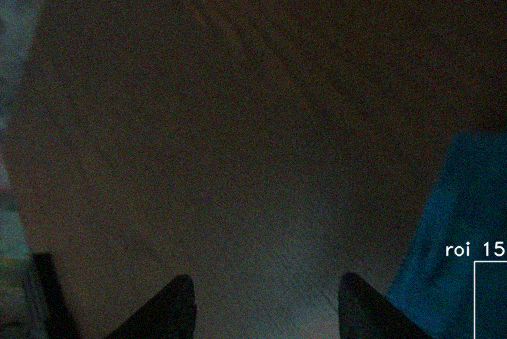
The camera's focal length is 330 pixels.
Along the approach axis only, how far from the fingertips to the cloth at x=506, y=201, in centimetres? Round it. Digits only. 5
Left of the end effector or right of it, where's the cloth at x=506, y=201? right
